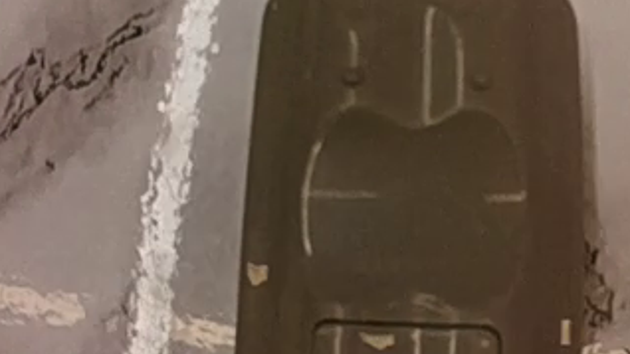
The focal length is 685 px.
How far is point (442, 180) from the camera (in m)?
0.088
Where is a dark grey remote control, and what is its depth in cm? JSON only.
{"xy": [405, 236], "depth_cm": 8.6}
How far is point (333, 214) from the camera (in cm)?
8.8
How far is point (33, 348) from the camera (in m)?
0.104
